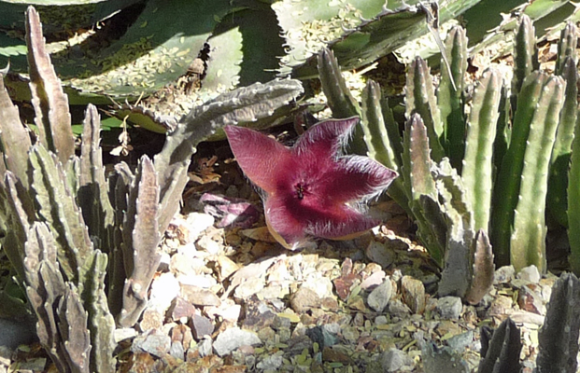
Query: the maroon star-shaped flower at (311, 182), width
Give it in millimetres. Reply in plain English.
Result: Side to side, the width of the maroon star-shaped flower at (311, 182) is about 107 mm.
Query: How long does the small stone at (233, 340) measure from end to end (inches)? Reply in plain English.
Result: From one end to the other, the small stone at (233, 340) is roughly 1.0 in.
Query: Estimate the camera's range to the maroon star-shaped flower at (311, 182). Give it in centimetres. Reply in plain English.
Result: From where the picture was taken, the maroon star-shaped flower at (311, 182) is about 65.1 cm away.
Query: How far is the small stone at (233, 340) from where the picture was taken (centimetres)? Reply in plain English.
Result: Measured from the camera, the small stone at (233, 340) is 59.7 cm away.
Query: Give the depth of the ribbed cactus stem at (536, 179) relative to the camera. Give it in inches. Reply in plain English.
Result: The distance between the lens and the ribbed cactus stem at (536, 179) is 24.1 in.
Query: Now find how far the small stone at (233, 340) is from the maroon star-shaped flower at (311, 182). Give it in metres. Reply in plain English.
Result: The Euclidean distance from the maroon star-shaped flower at (311, 182) to the small stone at (233, 340) measures 0.120 m.
